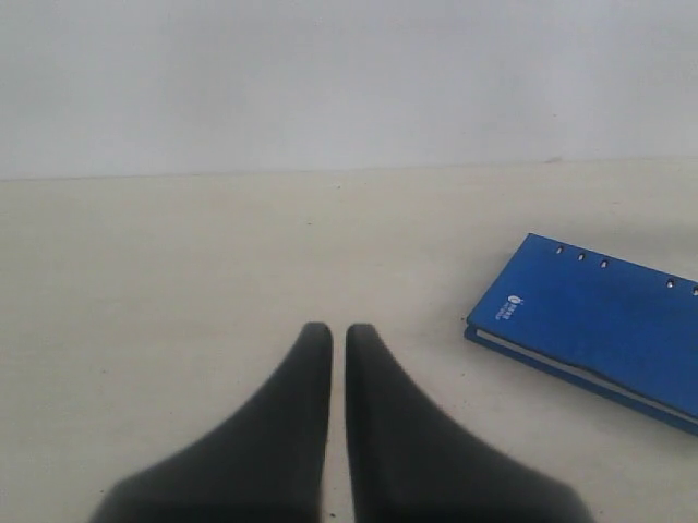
<question>whether the spot at pixel (389, 315) is farther from the viewer than the spot at pixel (462, 484)
Yes or no?</question>
<answer>Yes.</answer>
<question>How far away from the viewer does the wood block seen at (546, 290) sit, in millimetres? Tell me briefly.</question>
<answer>I don't see any wood block in this image.</answer>
<question>Guess how far the binder seen at (611, 328) is from the lens. Measure in millimetres. Use a full sentence.</question>
<answer>The z-distance from the camera to the binder seen at (611, 328) is 416 millimetres.</answer>
<question>Depth comparison between the spot at pixel (191, 345) and the spot at pixel (649, 180): which is farther? Use a full sentence.</question>
<answer>When the spot at pixel (191, 345) and the spot at pixel (649, 180) are compared by camera distance, the farther is the spot at pixel (649, 180).</answer>
